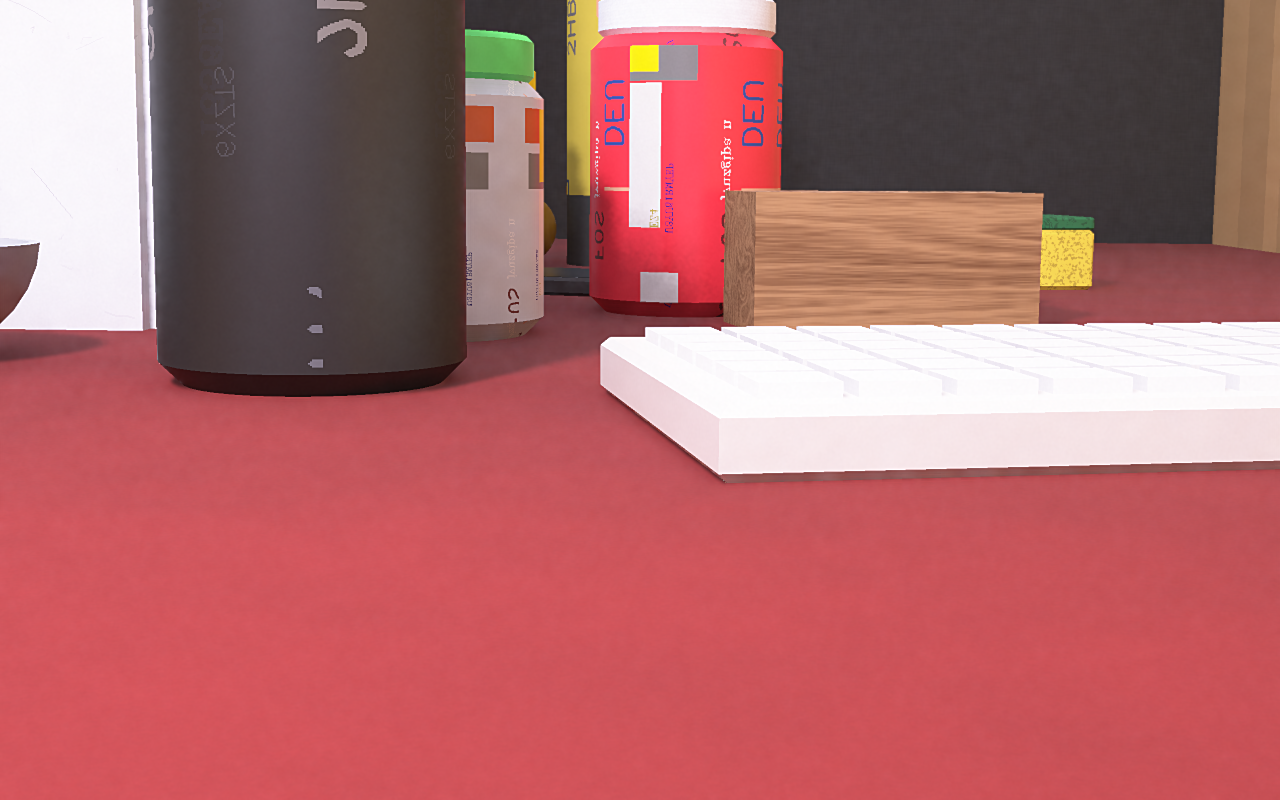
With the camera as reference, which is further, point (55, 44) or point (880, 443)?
point (55, 44)

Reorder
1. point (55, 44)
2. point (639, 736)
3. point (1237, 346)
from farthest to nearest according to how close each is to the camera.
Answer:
point (55, 44) → point (1237, 346) → point (639, 736)

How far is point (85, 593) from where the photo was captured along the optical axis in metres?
0.228

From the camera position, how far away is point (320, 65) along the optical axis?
0.408m

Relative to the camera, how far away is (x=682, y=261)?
64.9 cm

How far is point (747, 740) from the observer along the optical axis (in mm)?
172

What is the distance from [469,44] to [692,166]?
0.126m

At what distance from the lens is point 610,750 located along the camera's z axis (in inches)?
6.63

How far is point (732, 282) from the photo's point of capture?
2.058ft

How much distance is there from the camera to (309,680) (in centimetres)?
19.1

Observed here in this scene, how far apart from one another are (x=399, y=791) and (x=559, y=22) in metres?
1.240

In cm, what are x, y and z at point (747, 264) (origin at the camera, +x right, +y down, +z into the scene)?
(3.7, -4.7, 60.6)

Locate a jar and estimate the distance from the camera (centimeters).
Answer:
[677,146], 64.4 centimeters

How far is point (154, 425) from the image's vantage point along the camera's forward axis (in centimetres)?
37.5

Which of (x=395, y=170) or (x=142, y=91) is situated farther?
(x=142, y=91)

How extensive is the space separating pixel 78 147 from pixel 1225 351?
0.380m

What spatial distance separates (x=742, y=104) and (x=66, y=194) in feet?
0.791

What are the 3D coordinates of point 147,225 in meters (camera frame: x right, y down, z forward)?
(-0.166, -0.059, 0.592)
